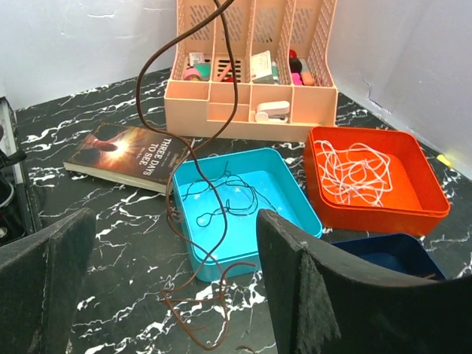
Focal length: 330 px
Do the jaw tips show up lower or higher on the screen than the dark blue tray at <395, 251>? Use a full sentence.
In the frame, the jaw tips appear higher than the dark blue tray at <395, 251>.
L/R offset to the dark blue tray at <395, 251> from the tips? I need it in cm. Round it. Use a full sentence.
The side-to-side move that centers the gripper on the dark blue tray at <395, 251> is 30 centimetres to the right.
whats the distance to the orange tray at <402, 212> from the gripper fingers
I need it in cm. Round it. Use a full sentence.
From the end effector fingertips to the orange tray at <402, 212> it is 45 centimetres.
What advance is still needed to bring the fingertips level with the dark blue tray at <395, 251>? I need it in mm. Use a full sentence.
Only counting the approach direction, the dark blue tray at <395, 251> is forward of the fingertip plane by 130 millimetres.
